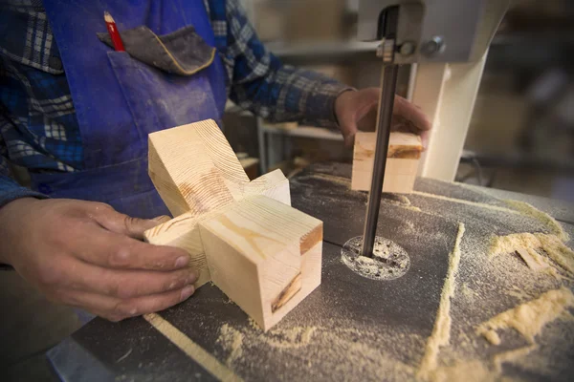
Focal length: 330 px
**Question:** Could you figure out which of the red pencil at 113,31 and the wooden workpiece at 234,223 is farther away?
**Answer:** The red pencil

